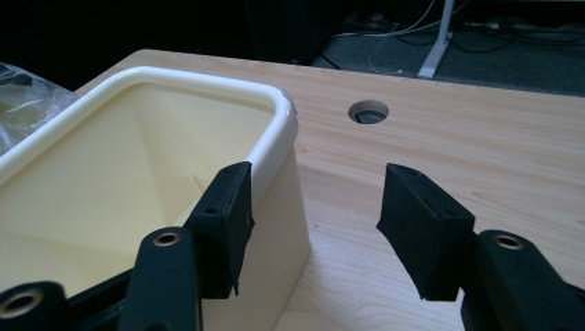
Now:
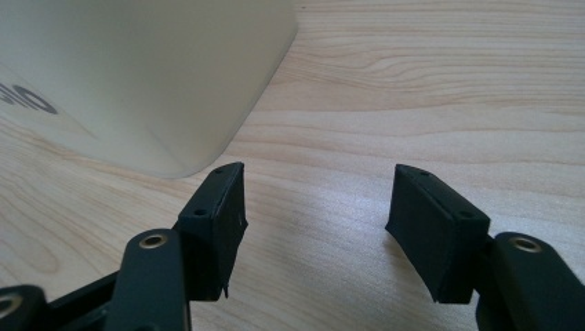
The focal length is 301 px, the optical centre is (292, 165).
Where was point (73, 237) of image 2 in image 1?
out of view
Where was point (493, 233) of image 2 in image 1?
on the gripper
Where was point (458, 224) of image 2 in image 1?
on the gripper
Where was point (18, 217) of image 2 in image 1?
out of view
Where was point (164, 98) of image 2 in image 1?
out of view
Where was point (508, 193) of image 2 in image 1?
out of view
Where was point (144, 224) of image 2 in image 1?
out of view
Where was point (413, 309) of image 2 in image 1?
out of view
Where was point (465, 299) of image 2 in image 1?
on the gripper
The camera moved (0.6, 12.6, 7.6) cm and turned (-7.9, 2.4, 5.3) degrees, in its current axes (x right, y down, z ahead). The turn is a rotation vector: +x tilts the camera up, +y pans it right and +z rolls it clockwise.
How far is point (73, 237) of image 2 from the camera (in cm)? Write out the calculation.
Same point in image 1: out of view, so can't triangulate
Estimated depth ≈ 14.1 cm
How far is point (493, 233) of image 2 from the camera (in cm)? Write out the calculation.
Same point in image 1: it moves with the camera, so can't triangulate
Estimated depth ≈ 10.4 cm
